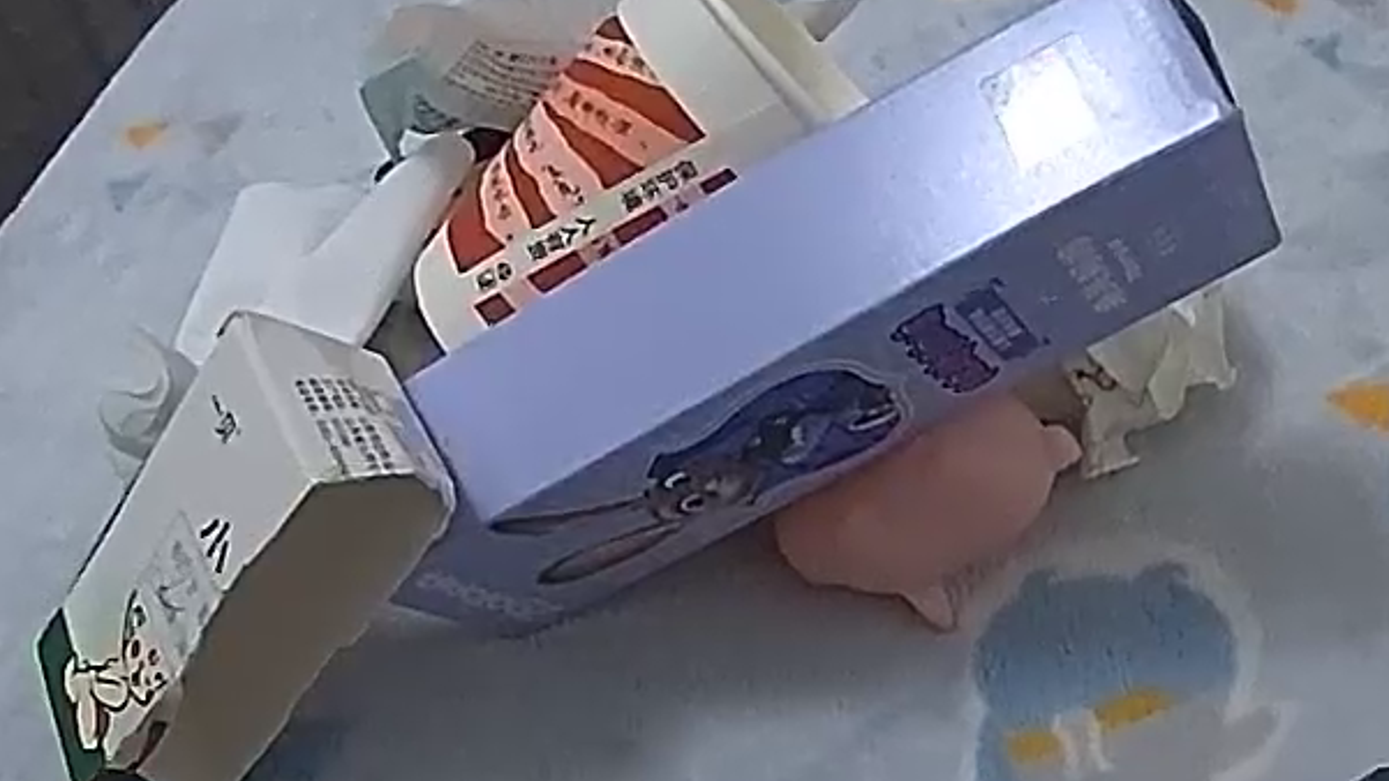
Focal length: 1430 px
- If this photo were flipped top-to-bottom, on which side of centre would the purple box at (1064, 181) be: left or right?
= right
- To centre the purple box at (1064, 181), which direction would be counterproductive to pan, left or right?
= left
